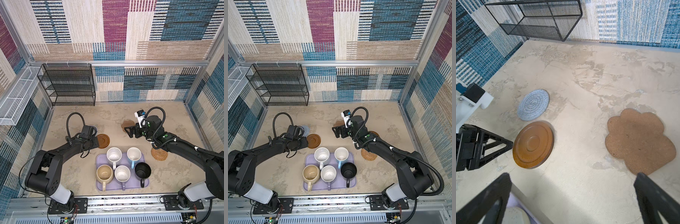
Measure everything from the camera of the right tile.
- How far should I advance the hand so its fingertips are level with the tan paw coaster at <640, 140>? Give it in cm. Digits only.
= 13.3
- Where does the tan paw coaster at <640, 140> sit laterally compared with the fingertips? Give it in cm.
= right 13.2
